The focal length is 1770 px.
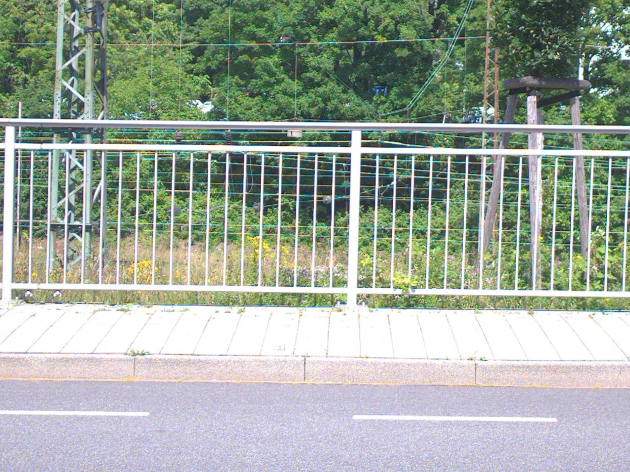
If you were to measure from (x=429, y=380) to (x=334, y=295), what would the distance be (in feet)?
9.87

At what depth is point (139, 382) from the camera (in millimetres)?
9717

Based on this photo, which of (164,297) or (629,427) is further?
(164,297)

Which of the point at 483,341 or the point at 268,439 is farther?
the point at 483,341

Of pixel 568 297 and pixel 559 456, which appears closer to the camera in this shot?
pixel 559 456

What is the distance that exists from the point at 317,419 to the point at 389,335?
2.41 metres

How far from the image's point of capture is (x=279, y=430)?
8236 millimetres

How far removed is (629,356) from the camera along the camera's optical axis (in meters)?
10.3

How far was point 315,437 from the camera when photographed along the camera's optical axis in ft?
26.5

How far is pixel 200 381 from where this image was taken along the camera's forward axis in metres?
9.74

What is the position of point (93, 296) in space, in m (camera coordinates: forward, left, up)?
(12.35, 1.55, -0.42)

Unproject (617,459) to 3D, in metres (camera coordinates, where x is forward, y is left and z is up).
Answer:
(7.52, -1.29, -0.95)

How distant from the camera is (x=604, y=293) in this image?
13454 mm

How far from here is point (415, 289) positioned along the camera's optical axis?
1316 centimetres

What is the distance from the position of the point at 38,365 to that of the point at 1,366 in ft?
0.71

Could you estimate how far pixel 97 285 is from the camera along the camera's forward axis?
13.2 meters

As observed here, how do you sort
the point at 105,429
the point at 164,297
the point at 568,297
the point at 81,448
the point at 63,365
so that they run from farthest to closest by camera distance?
the point at 568,297 > the point at 164,297 > the point at 63,365 > the point at 105,429 > the point at 81,448

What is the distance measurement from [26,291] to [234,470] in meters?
5.59

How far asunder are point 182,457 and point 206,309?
450cm

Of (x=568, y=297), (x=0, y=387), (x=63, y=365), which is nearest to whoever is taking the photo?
(x=0, y=387)

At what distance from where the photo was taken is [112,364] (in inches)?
409

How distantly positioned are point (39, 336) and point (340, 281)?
8.59ft

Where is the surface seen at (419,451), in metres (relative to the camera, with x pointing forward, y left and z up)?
(7.59, -0.45, -0.92)
